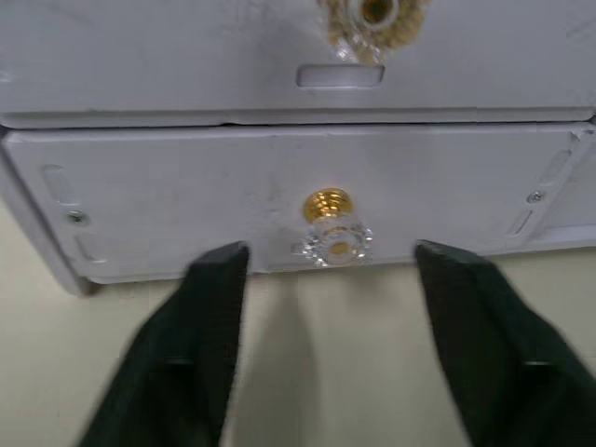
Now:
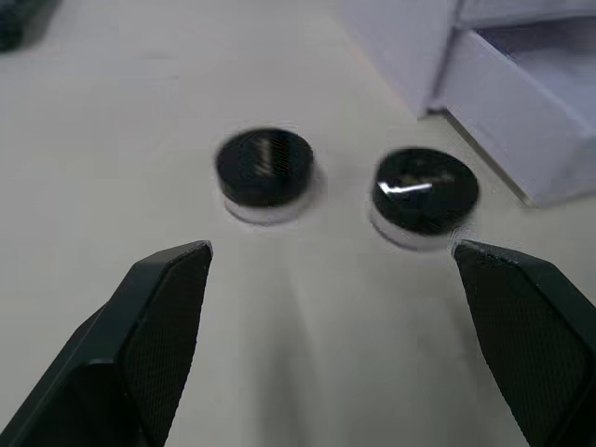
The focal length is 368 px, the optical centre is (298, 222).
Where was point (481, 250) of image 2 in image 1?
on the gripper
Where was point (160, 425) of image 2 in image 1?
on the gripper
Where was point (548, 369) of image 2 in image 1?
on the gripper
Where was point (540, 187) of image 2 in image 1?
out of view
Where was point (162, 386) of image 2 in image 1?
on the gripper
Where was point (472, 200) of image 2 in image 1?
out of view
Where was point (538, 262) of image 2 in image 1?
on the gripper
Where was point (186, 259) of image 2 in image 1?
on the gripper
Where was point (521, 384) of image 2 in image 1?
on the gripper
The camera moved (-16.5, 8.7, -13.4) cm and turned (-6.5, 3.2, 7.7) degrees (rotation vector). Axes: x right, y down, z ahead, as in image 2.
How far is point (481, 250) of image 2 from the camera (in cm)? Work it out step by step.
In image 1: it moves with the camera, so can't triangulate
Estimated depth ≈ 8.8 cm
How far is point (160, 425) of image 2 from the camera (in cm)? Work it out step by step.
In image 1: it moves with the camera, so can't triangulate
Estimated depth ≈ 6.7 cm
